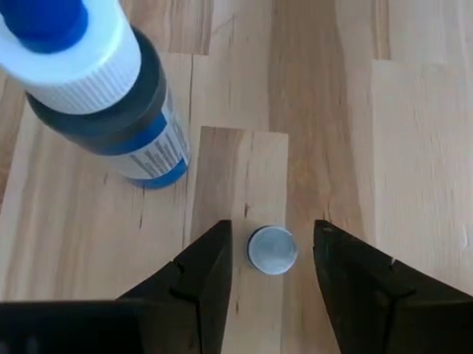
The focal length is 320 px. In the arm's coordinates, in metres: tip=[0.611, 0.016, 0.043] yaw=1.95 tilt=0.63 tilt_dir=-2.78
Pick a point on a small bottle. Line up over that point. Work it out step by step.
Small bottle: at (66, 44)
Where the gripper would land: (269, 237)
Error right in the image ≈ -0.045 m
Error up in the image ≈ 0.028 m
Image right, in the arm's axes = (cos(yaw), sin(yaw)) = (cos(1.95), sin(1.95)) = (-0.370, 0.929)
Image up, in the arm's axes = (-sin(yaw), cos(yaw)) = (-0.929, -0.370)
Move = error right × image right + error up × image up = -0.045 × (-0.370, 0.929) + 0.028 × (-0.929, -0.370) = (-0.009, -0.052) m
Goal = tip + move = (0.611, 0.016) + (-0.009, -0.052) = (0.602, -0.036) m
Distance to move = √((-0.009)² + (-0.052)²) = 0.053 m
Already lined up (within 0.02 m)? 0.053 ≥ 0.02, so no
